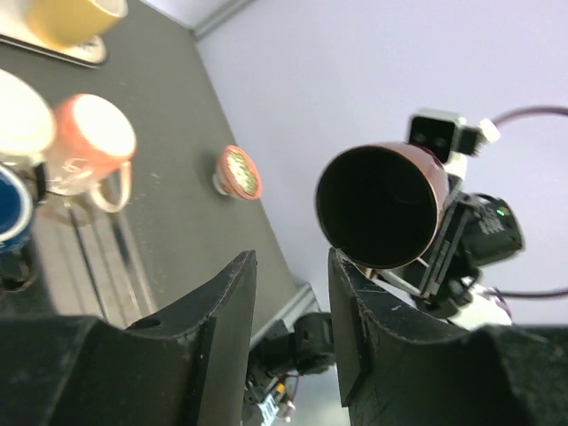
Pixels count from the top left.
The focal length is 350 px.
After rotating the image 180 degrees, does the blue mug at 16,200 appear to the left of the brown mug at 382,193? no
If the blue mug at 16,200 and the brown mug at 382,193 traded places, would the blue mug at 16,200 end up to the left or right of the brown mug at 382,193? right
